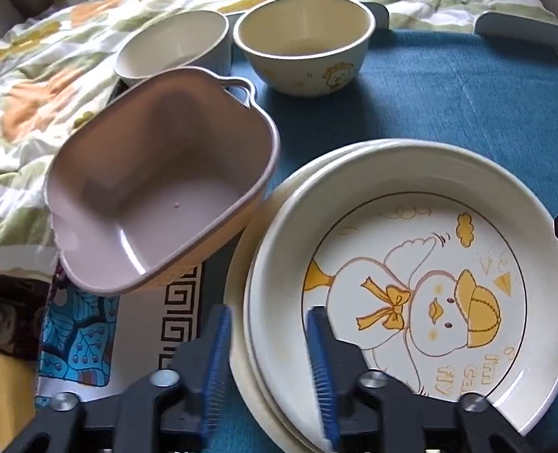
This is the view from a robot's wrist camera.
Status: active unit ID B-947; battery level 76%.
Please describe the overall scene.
A black two-fingered gripper is positioned over the edge of stacked round cream dishes, the uppermost of which bears a cartoon bird drawing. A brownish-pink basin and two small cups or bowls are located nearby. The items are arranged on and around a blue surface, with patterned fabrics visible at the left and along the top.
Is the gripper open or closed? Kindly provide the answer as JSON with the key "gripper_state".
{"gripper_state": "open"}
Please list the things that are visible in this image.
Visible are a brownish-pink basin with a handle, two small cups or bowls, stacked round cream dishes, patterned fabrics, a blue surface and a black gripper.
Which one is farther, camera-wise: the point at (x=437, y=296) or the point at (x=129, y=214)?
The point at (x=129, y=214).
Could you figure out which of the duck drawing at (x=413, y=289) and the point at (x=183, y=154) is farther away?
The point at (x=183, y=154).
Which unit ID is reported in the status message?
The reported unit ID is B-947.
